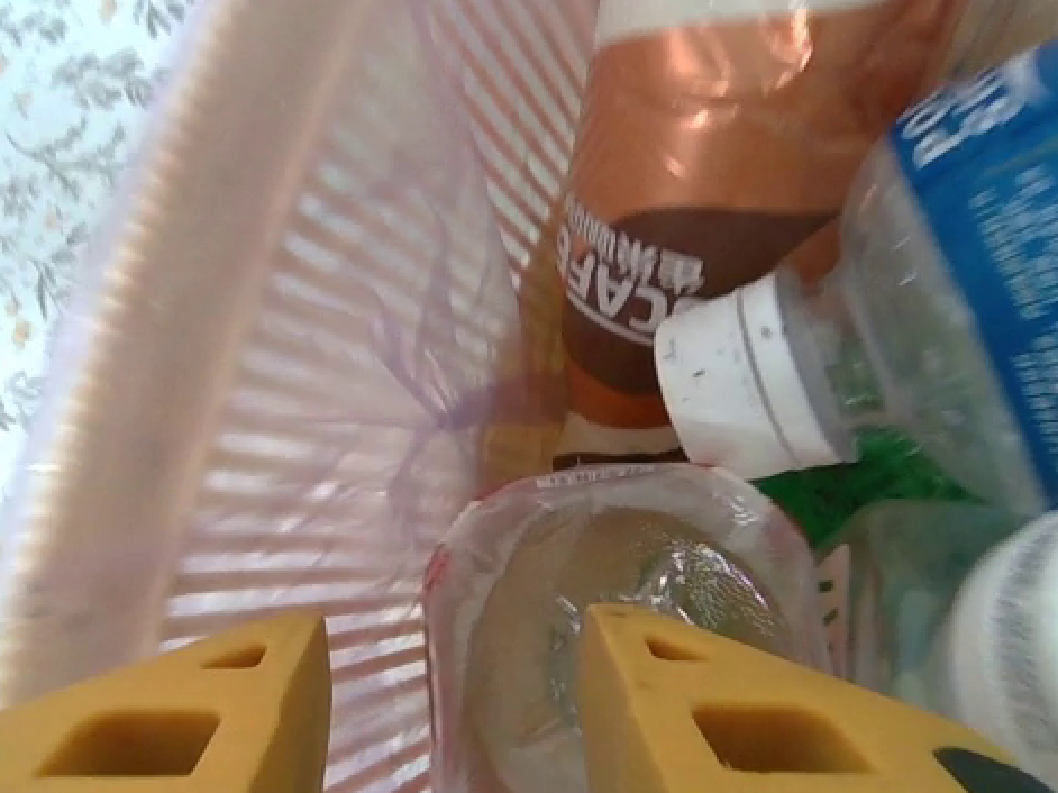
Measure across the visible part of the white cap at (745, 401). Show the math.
Real span ≈ 2.8 cm
Opposite edges: (707, 302), (772, 472)
Apparent span = sqrt((772 - 707)^2 + (472 - 302)^2) = 182 px
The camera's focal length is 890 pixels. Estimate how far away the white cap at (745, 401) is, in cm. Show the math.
Distance = focal length * real span / apparent span = 890 * 2.8 / 182 = 13.7 cm
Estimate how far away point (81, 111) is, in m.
0.524
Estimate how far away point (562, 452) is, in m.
0.196
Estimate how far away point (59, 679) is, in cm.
9.5
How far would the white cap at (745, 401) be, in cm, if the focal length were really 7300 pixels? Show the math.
Distance = focal length * real span / apparent span = 7300 * 2.8 / 182 = 112.3 cm
